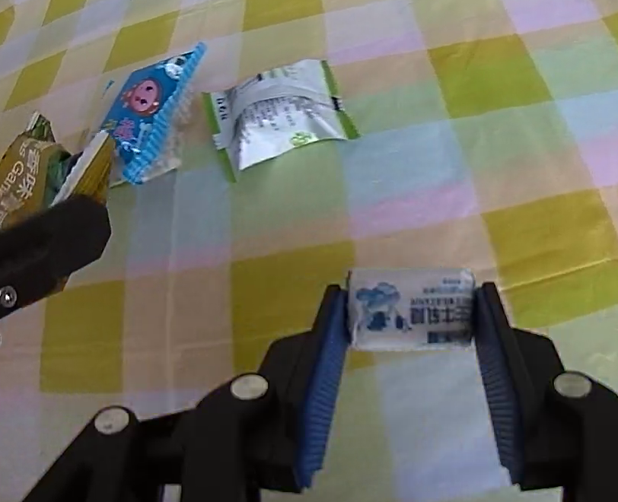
farther object (the spot at pixel (224, 335) | the small white-and-blue packet located at (412, 309)) ... spot at pixel (224, 335)
depth difference (the spot at pixel (297, 22) farther than the spot at pixel (451, 256)) (m) ... 0.09
the spot at pixel (53, 405) camera distance (m) ... 0.20
nearest to cam (the spot at pixel (446, 72)|the spot at pixel (553, 174)) ... spot at pixel (553, 174)
the spot at pixel (409, 164) range from camera (m) ... 0.21
